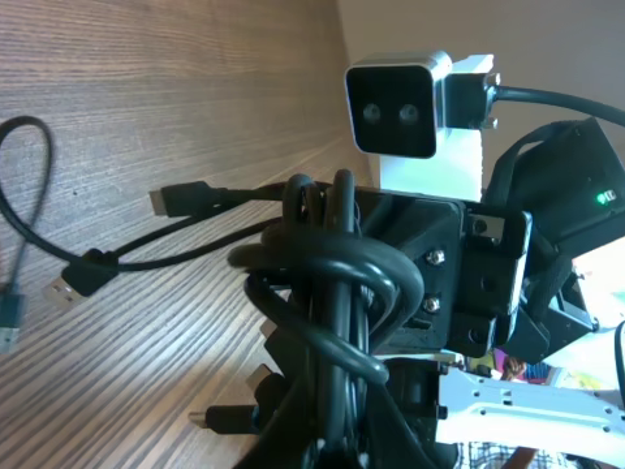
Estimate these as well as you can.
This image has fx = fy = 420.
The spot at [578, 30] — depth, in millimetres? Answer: 680
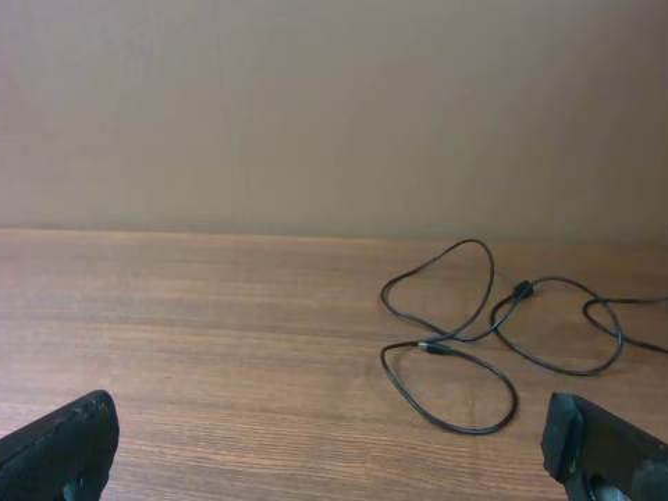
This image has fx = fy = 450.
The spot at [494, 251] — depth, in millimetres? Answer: 585
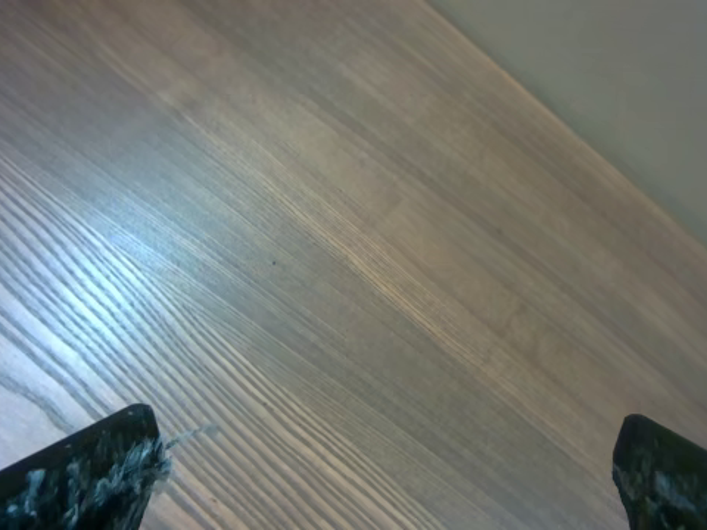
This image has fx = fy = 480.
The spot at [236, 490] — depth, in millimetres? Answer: 342
